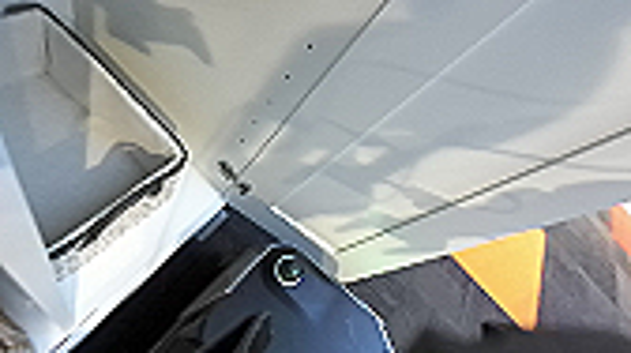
camera distance difference the spot at pixel [373, 324] vs the spot at pixel [418, 80]: 267 millimetres
distance the spot at pixel [595, 35] to the spot at pixel [167, 336]: 689 millimetres
estimated depth of the spot at pixel [527, 88]: 344 millimetres
closest to lens, the spot at pixel [520, 58] or the spot at pixel [167, 336]: the spot at pixel [520, 58]
the spot at pixel [595, 197] depth value: 384 millimetres
the spot at pixel [595, 35] depth from viewpoint: 293 millimetres
